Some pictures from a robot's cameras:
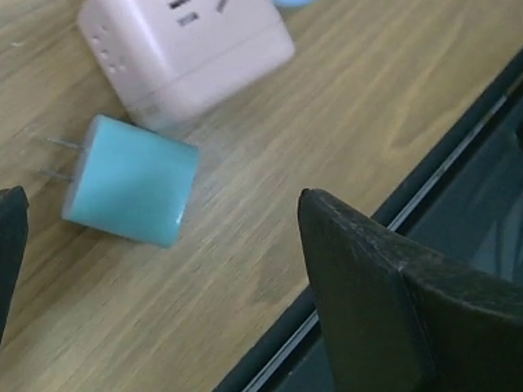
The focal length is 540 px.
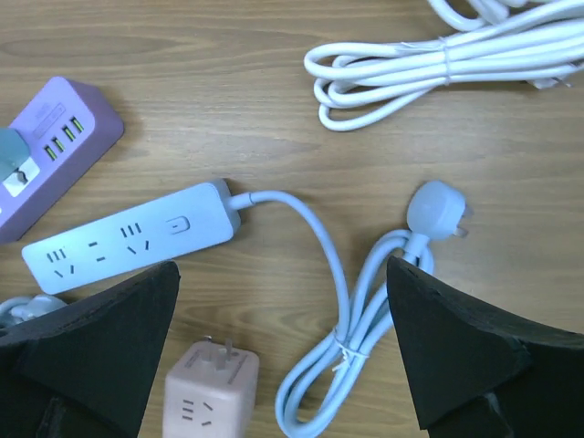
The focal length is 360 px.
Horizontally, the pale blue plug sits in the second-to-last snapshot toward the left.
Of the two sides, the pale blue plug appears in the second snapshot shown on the right.
